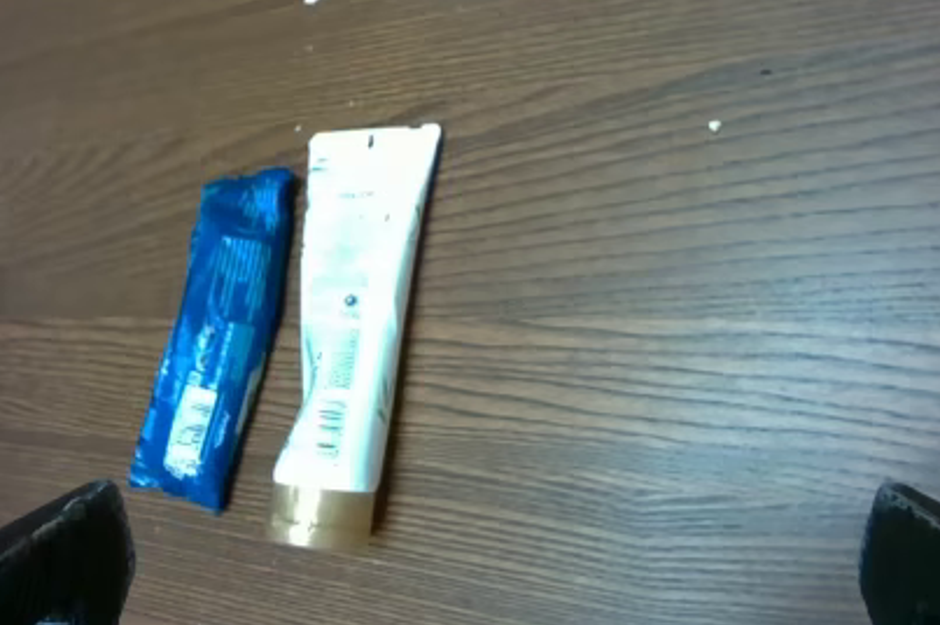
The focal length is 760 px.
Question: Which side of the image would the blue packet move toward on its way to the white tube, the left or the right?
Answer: right

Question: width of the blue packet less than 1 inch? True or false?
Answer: false

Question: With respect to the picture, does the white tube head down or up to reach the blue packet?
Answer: down

